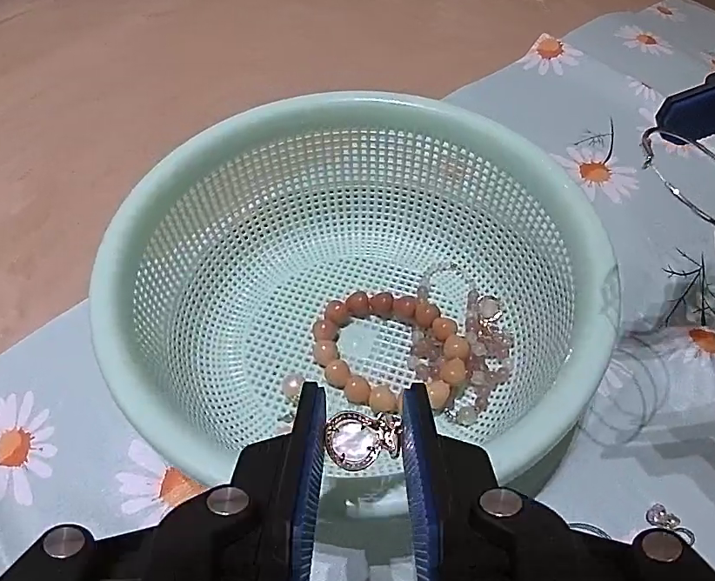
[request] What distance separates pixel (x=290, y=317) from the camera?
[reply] Maybe 27.3 cm.
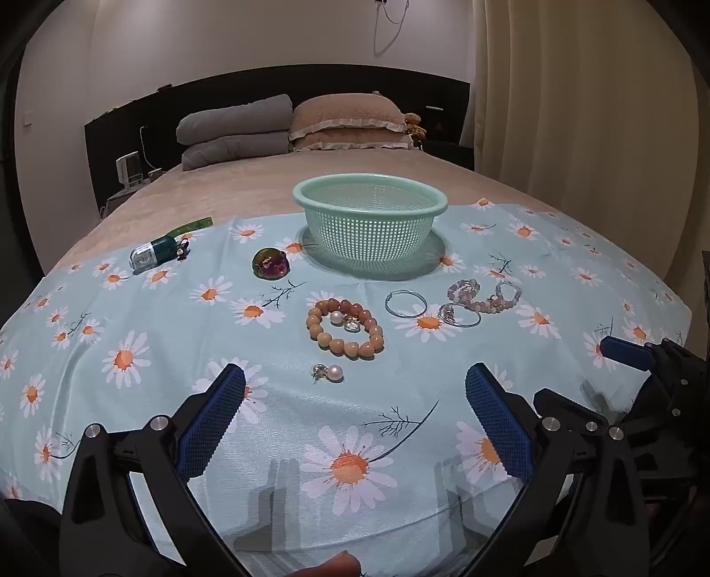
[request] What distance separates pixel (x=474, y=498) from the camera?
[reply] Maybe 12.4 cm.
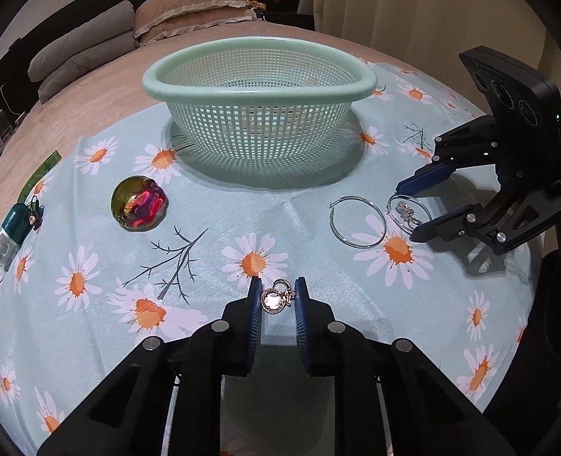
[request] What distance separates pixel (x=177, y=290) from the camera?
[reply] Maybe 12.1 cm.
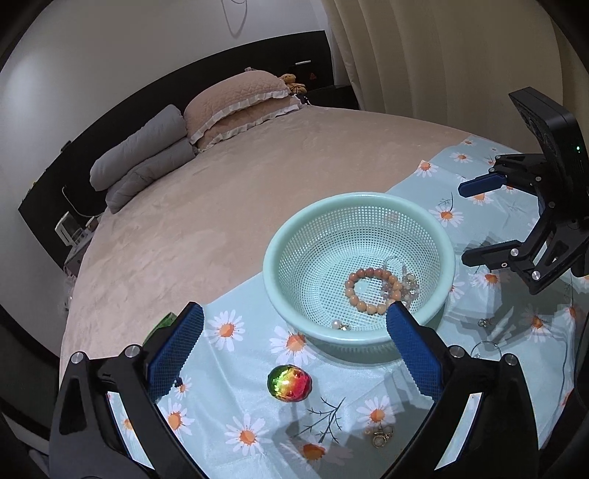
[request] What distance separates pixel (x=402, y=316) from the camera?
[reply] Maybe 9.3 cm.
